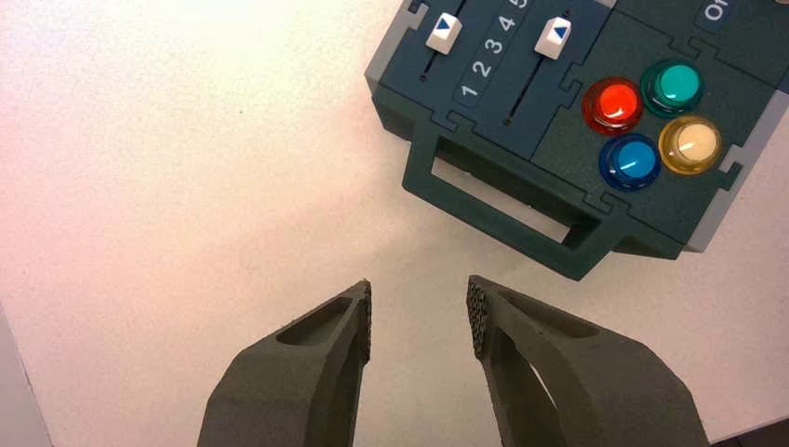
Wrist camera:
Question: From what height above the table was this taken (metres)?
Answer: about 0.33 meters

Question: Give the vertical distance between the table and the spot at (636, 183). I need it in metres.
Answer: about 0.09 meters

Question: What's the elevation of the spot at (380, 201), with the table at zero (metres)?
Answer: about 0.00 meters

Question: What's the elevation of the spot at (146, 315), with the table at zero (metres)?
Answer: about 0.00 meters

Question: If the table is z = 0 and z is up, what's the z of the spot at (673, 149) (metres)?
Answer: about 0.09 meters

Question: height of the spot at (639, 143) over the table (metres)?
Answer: about 0.10 meters

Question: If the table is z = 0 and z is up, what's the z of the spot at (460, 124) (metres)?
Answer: about 0.09 meters

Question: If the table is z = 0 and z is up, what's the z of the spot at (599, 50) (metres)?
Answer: about 0.09 meters

